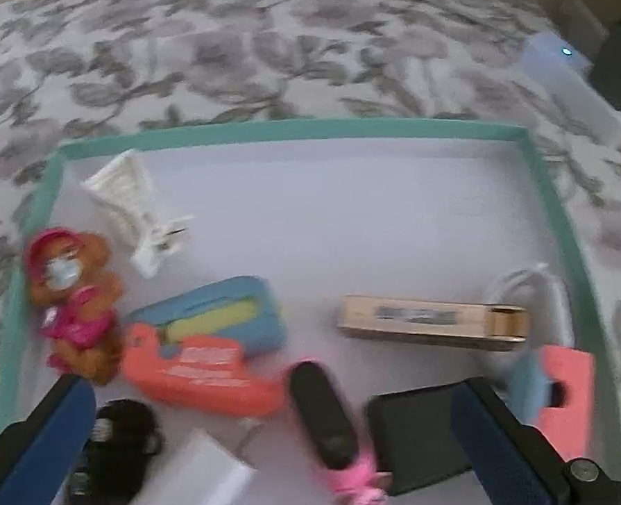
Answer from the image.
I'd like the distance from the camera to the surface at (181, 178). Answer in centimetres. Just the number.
23.7

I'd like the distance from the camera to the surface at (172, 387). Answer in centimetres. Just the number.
16.3

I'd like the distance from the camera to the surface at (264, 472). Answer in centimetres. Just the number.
16.8

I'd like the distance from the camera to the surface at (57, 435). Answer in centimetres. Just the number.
7.8

